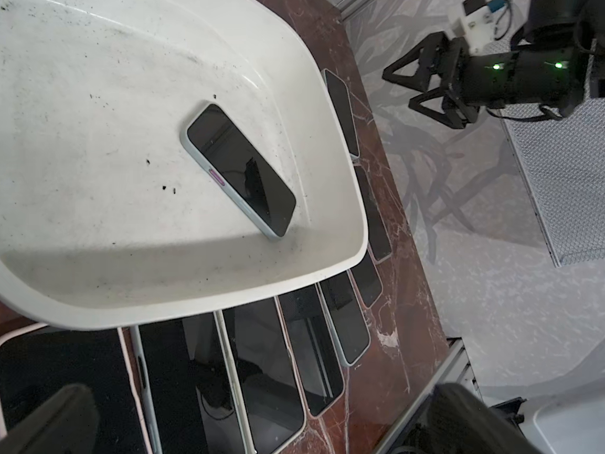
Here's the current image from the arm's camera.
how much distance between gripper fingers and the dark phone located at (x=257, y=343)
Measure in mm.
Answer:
It measures 244 mm.
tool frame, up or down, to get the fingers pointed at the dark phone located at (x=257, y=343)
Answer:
Go down.
